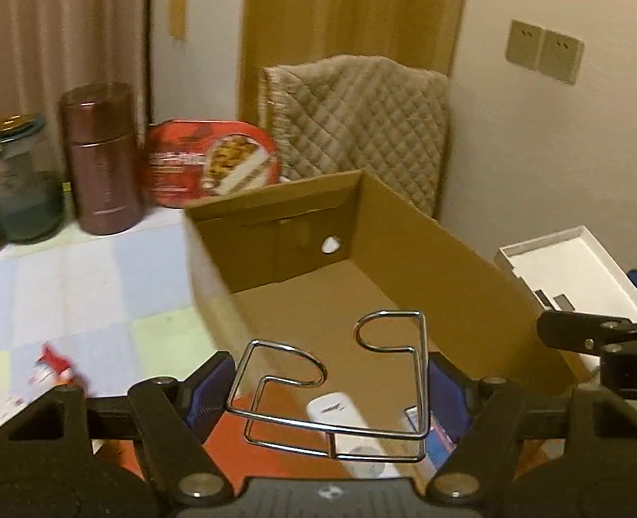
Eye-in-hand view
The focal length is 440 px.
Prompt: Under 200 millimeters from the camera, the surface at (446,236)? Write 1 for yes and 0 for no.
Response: 0

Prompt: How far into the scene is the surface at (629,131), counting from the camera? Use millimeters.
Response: 600

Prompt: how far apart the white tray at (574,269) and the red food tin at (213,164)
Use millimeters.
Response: 510

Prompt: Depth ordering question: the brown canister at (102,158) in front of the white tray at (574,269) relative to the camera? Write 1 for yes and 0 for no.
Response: 0

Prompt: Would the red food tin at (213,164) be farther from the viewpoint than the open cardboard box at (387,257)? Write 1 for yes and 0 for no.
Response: 1

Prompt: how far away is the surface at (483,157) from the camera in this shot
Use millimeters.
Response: 907

